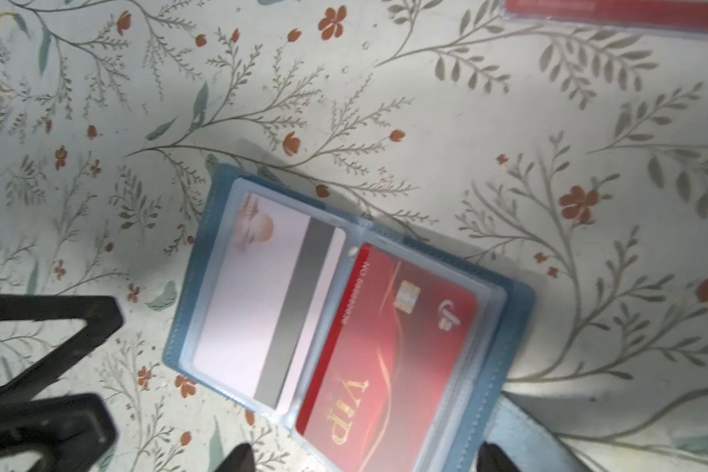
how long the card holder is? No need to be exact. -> 0.16 metres.
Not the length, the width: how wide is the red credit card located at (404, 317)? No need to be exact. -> 0.06 metres.
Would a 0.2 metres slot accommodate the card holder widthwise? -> Yes.
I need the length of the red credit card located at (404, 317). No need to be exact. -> 0.09 metres.
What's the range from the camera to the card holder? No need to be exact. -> 0.16 metres.
